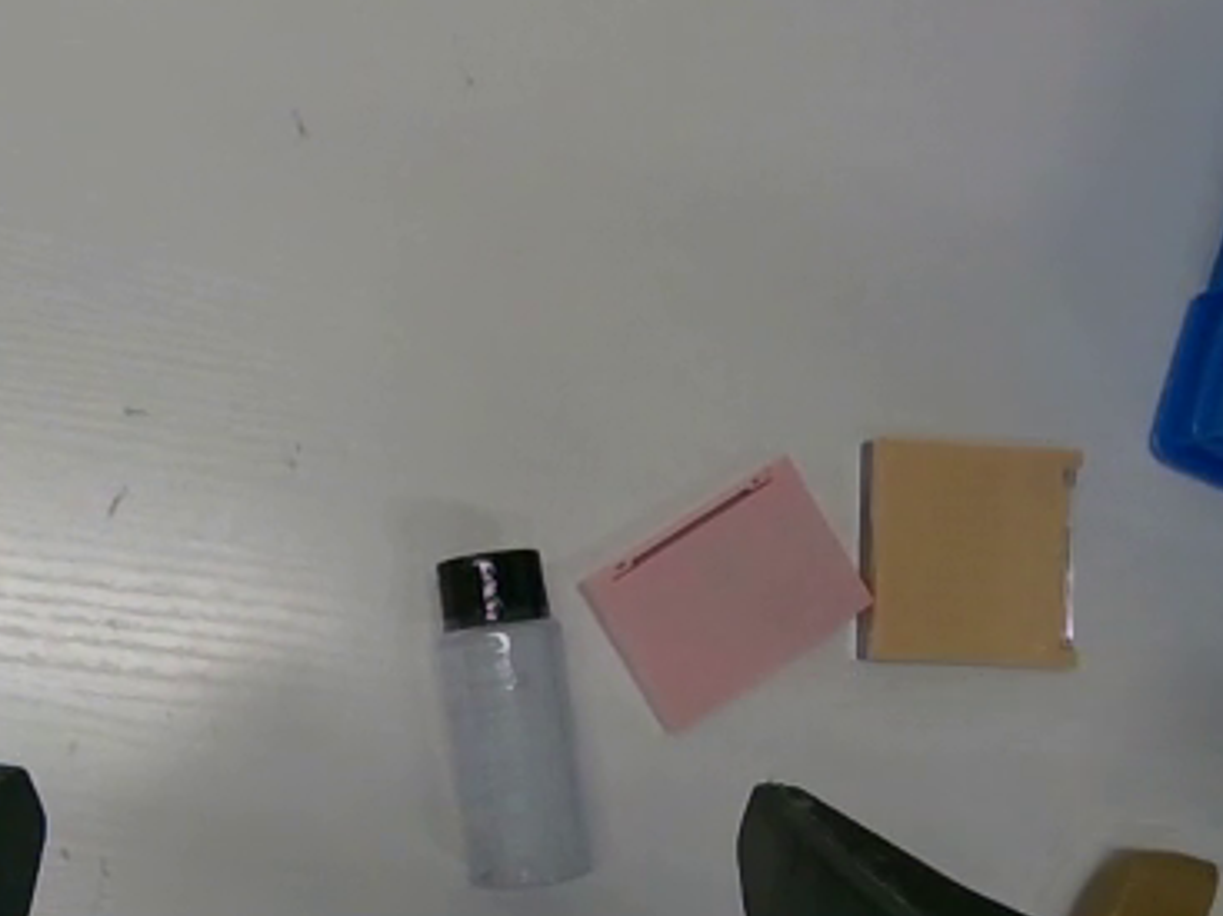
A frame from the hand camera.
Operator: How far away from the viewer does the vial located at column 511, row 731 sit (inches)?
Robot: Approximately 14in.
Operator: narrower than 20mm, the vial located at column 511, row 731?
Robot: No.
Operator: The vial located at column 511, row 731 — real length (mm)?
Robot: 89mm, roughly.
